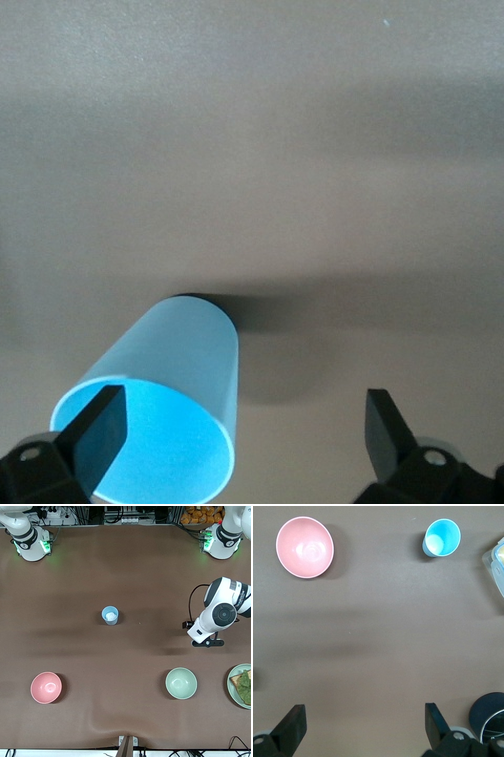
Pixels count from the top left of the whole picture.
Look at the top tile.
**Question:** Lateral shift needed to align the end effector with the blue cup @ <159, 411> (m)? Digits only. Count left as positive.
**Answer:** +0.05

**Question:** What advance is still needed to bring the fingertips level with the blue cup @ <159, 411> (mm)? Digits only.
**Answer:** 52

